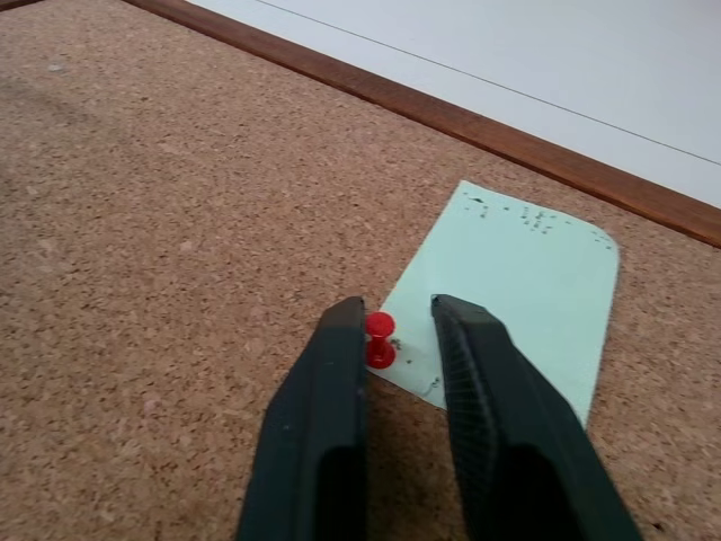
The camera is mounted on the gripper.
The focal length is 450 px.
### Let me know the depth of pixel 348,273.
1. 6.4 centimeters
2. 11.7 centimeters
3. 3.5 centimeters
2

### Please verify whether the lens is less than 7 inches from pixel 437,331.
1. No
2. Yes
2

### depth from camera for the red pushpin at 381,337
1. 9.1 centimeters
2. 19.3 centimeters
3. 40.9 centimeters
1

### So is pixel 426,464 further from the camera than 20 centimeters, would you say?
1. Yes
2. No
2

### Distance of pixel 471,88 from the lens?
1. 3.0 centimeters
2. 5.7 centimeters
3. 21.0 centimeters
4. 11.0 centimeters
3

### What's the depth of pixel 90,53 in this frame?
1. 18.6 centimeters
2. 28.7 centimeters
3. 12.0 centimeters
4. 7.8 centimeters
1

